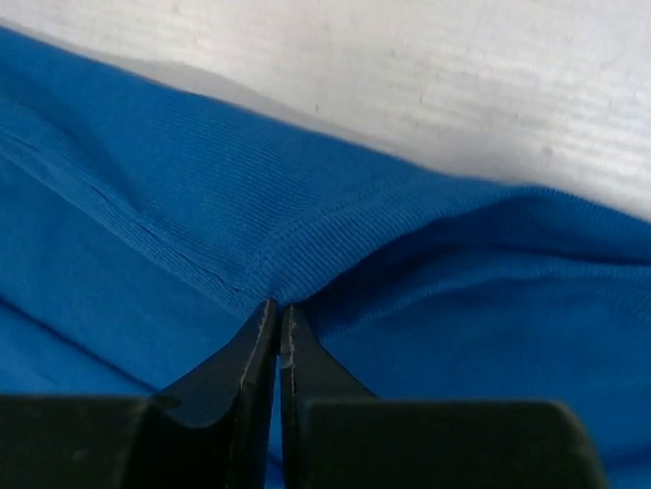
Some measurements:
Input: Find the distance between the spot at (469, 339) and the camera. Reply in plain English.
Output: Looks like 185 mm.
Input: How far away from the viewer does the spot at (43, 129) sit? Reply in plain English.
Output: Approximately 198 mm.
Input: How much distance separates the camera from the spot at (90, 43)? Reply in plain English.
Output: Estimated at 214 mm.
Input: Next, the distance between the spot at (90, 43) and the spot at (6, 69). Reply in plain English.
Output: About 41 mm.
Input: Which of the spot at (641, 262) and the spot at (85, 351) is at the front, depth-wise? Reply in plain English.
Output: The spot at (641, 262) is closer to the camera.
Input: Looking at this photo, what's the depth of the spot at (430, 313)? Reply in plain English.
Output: About 184 mm from the camera.
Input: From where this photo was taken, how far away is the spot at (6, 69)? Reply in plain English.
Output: 214 mm or so.
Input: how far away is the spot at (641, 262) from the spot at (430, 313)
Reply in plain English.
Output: About 70 mm, straight-line.
